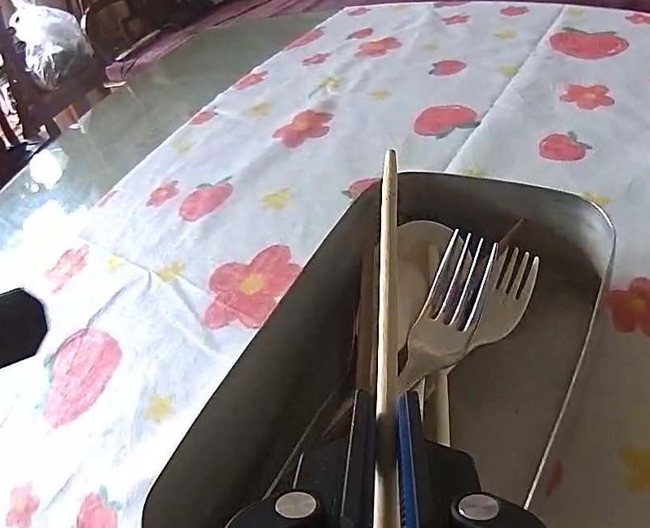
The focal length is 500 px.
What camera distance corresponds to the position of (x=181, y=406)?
0.847 ft

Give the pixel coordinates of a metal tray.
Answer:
(577, 337)

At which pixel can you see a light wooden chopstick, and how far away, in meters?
[384,305], 0.146 meters

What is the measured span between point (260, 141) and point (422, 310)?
0.928 feet

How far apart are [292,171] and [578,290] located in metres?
0.239

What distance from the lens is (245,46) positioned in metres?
0.694

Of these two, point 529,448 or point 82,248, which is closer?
point 529,448

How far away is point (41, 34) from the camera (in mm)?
1512

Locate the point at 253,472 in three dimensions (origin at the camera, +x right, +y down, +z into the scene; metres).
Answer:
(-0.033, 0.090, 0.205)

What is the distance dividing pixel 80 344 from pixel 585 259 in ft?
1.060

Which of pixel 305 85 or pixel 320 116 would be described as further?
pixel 305 85

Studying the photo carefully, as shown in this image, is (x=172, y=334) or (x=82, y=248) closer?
(x=172, y=334)

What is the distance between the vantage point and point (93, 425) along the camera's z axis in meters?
0.270

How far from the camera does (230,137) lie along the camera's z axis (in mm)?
469

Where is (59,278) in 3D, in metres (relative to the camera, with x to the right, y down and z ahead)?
(-0.237, 0.010, 0.403)

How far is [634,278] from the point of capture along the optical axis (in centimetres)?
21.8

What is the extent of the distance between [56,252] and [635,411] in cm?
47.8

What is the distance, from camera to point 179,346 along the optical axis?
29.0 centimetres

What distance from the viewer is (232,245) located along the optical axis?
1.124ft
